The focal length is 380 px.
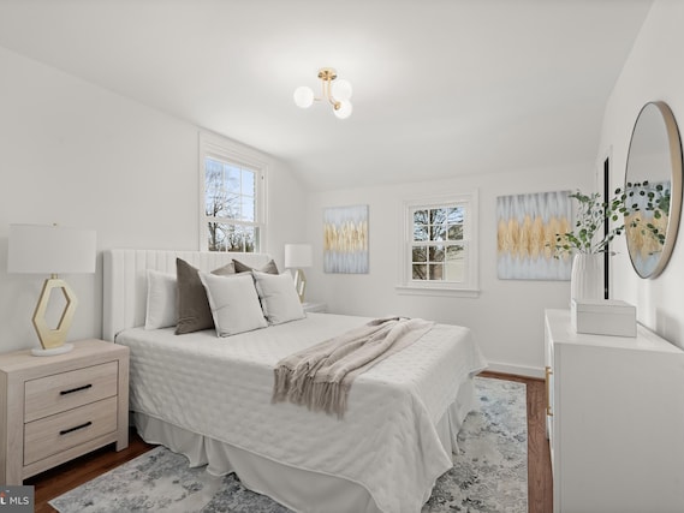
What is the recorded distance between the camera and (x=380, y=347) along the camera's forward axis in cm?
218

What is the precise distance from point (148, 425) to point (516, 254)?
3.66 meters

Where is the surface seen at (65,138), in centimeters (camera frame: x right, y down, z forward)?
(-193, -82, 259)

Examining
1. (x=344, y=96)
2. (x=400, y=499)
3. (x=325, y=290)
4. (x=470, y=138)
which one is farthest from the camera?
(x=325, y=290)

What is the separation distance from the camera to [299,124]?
12.0 feet

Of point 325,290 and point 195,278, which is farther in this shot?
point 325,290

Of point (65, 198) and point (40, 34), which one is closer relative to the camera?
point (40, 34)

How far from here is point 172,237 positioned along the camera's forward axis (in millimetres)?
3346

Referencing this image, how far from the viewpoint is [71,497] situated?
187 cm

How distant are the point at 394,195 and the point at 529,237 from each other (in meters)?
1.60

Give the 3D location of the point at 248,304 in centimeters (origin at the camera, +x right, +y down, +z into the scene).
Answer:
(-71, 36, 281)

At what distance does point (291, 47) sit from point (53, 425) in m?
2.57

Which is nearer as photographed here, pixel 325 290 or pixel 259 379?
pixel 259 379

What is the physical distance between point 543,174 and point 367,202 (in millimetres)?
2006

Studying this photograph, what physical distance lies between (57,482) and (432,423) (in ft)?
6.67

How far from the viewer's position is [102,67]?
2.53 m

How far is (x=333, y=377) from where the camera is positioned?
1.75 meters

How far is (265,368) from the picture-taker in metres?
1.94

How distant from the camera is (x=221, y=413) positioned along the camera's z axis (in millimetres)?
2041

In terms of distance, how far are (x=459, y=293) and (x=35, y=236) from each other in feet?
12.5

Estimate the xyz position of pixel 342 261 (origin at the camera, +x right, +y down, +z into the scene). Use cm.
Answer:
(0, 6, 501)

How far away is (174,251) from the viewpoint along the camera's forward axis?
3.24 metres

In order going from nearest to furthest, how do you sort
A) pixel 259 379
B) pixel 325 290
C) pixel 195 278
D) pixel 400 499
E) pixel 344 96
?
1. pixel 400 499
2. pixel 259 379
3. pixel 344 96
4. pixel 195 278
5. pixel 325 290
